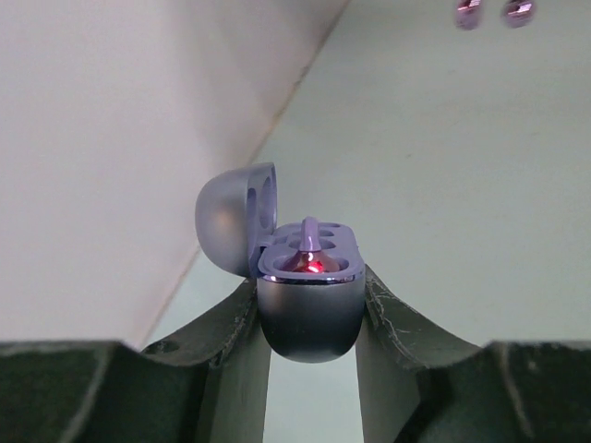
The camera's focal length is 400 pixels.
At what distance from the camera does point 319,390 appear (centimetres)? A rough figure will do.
12 cm.
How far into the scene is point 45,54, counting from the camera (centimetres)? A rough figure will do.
45 cm.
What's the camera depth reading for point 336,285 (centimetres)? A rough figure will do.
9 cm.
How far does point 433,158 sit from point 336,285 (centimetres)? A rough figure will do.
36 cm.
